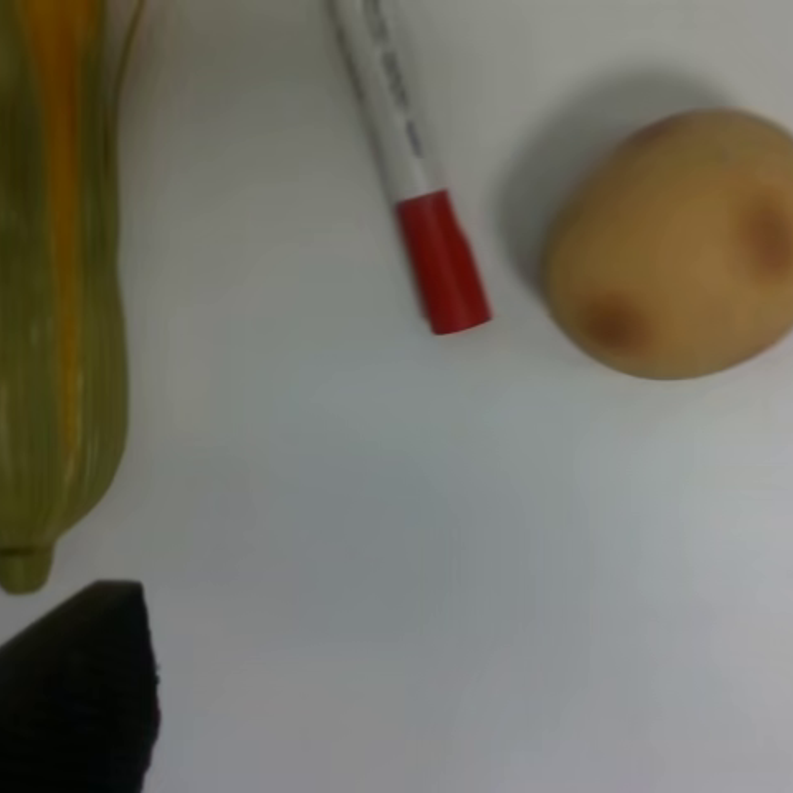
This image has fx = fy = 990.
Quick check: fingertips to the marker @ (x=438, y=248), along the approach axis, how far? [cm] 16.4 centimetres
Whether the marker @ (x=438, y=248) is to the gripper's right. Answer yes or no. No
